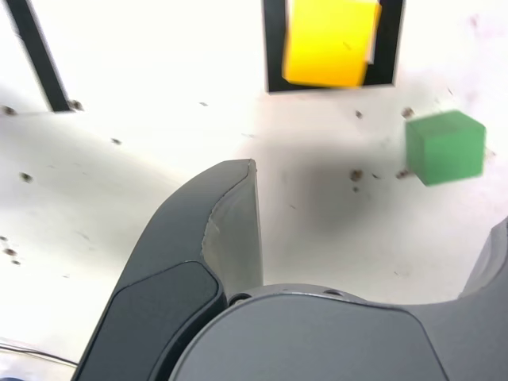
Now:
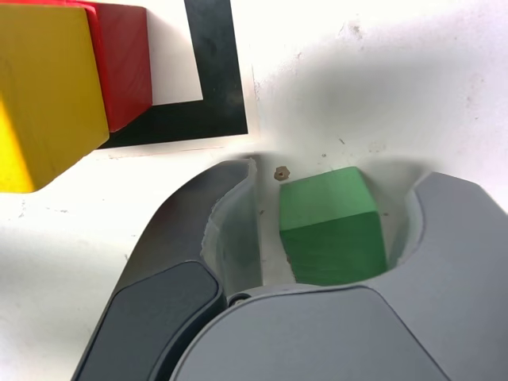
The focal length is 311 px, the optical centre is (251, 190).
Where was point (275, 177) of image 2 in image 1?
[403, 115]
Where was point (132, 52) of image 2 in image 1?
hidden
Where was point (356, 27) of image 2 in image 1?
[475, 20]
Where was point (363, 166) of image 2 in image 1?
[462, 109]
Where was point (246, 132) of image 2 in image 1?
[390, 82]
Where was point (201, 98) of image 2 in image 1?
[370, 60]
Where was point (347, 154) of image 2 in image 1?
[451, 101]
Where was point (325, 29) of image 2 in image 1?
[455, 21]
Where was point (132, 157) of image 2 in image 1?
[313, 98]
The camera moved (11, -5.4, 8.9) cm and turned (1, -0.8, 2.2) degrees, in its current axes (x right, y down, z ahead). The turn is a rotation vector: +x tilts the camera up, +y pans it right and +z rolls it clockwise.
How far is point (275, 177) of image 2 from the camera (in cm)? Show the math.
Match in image 1: (403, 115)
Lens distortion: small
Corrected for the turn = (403, 115) rotated by (-1, 0.8, -2.2) degrees = (405, 114)
Parallax in x = 405 − 275 = 130 px
Pixels from centre = 405 − 251 = 154 px
Depth = (focal length × move right − pixels from centre × move ahead) / parallax = (311 × 11 − 154 × 8.9) / 130 = (3421 − 1370.6) / 130 = 2050.4 / 130 = 15.8 cm
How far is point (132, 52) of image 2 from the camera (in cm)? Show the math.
Match in image 1: hidden, so can't triangulate
Estimated depth ≈ 11.6 cm
